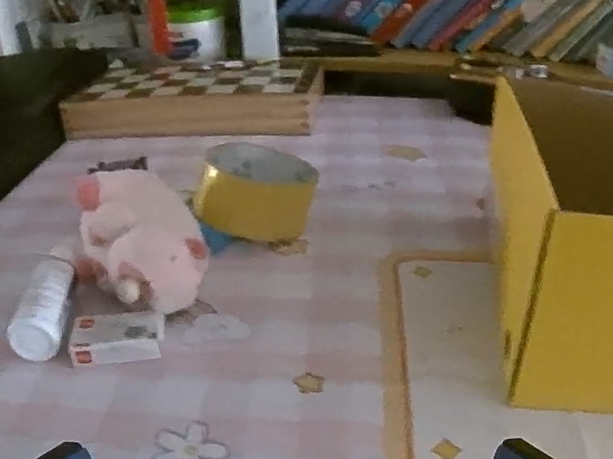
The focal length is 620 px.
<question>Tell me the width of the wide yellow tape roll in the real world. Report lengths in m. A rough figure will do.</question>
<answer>Approx. 0.08 metres.</answer>
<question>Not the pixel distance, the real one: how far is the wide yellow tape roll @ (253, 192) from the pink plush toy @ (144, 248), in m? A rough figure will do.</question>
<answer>Approx. 0.10 metres.</answer>
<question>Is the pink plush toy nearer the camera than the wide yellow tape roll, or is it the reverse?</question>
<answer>The pink plush toy.</answer>
